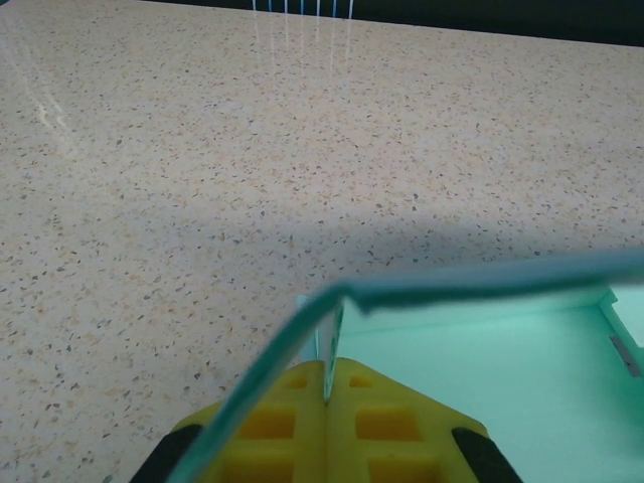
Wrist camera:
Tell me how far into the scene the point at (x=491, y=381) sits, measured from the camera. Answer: The depth is 0.179 m.
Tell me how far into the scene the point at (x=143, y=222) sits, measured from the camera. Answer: The depth is 0.233 m.
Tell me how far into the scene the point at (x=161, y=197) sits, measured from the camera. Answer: The depth is 0.246 m.
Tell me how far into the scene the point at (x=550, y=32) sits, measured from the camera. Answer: The depth is 0.439 m.
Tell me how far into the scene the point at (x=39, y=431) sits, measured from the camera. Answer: The depth is 0.160 m.
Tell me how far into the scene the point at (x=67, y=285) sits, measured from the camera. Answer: The depth is 0.204 m.
